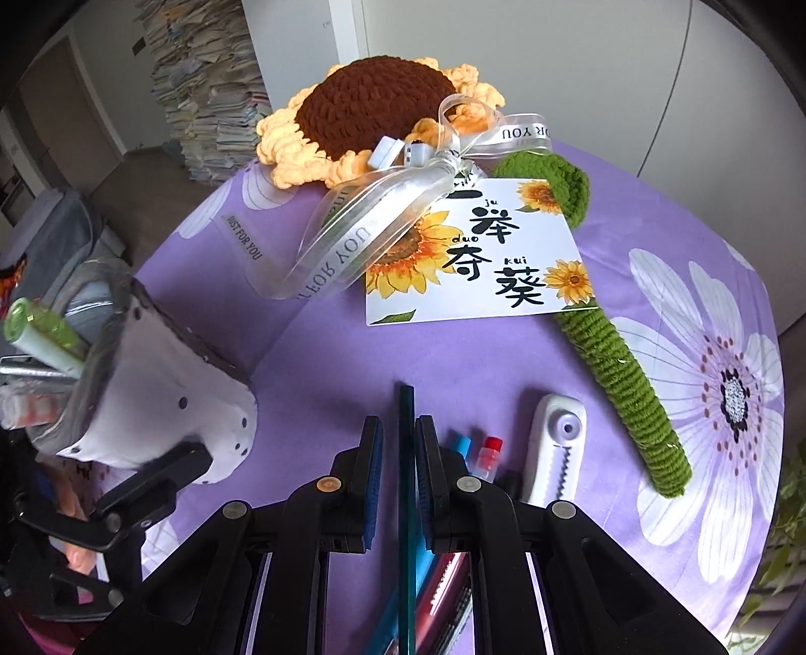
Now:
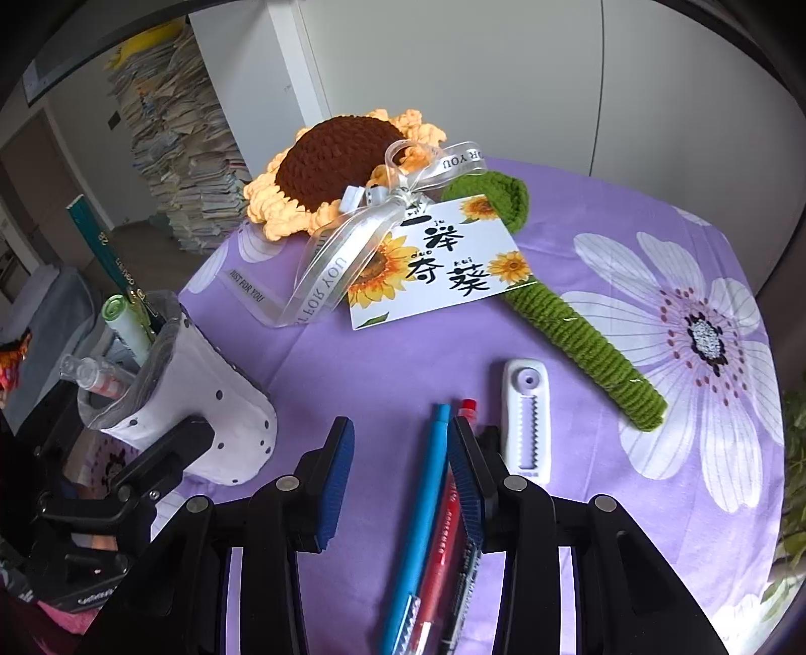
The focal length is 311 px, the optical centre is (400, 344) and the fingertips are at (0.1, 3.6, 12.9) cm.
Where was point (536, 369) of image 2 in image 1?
[577, 415]
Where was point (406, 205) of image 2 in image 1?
[454, 173]
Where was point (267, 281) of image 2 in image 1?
[269, 235]
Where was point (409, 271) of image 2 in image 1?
[448, 259]
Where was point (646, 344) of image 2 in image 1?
[682, 396]
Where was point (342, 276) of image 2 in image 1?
[362, 251]
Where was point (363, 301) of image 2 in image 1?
[385, 288]
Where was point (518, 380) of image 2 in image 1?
[556, 425]
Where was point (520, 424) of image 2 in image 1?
[547, 477]
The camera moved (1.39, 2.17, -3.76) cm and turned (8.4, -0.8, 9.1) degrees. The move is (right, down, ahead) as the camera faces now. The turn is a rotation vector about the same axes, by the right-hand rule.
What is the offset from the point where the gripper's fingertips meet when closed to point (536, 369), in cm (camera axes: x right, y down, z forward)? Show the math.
Match in image 1: (577, 415)
Lens distortion: too large to triangulate
Depth ≈ 15.1 cm
Right of the camera ≈ 7.1 cm
Down from the camera ≈ 1.3 cm
Offset = (right, down, depth) - fingertips = (7.1, 1.3, 15.1) - (0.1, 3.6, 12.9) = (7.0, -2.3, 2.2) cm
Between the fingers? no
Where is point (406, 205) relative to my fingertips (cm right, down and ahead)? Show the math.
Match in image 1: (454, 173)
Lens distortion: too large to triangulate
Depth ≈ 19.4 cm
Right of the camera ≈ 0.4 cm
Down from the camera ≈ -9.3 cm
Offset = (right, down, depth) - fingertips = (0.4, -9.3, 19.4) - (0.1, 3.6, 12.9) = (0.3, -12.9, 6.5) cm
Between the fingers? no
